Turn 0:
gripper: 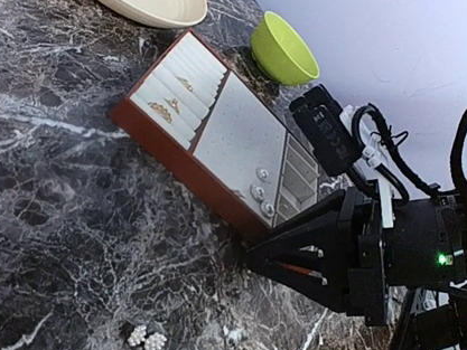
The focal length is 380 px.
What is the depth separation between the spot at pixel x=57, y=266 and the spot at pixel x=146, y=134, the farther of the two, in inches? 3.3 in.
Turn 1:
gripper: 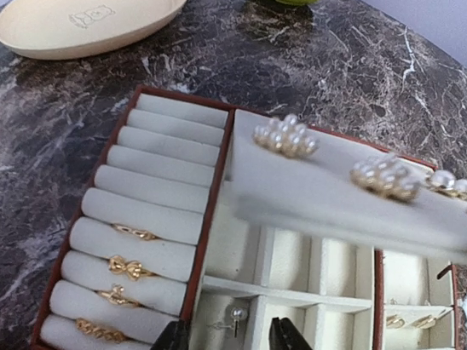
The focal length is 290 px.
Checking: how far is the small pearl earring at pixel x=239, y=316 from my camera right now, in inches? 5.1 in.
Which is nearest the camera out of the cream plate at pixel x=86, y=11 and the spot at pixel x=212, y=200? The spot at pixel x=212, y=200.
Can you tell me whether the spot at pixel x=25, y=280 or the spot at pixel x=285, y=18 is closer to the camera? The spot at pixel x=25, y=280.
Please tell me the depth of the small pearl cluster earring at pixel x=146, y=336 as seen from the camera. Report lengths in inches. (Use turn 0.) 8.0 in.
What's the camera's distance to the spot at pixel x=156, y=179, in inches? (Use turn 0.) 10.6 in.
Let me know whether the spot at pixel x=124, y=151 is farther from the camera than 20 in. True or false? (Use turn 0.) False.
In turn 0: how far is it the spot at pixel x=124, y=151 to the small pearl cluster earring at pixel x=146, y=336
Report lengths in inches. 4.9 in.
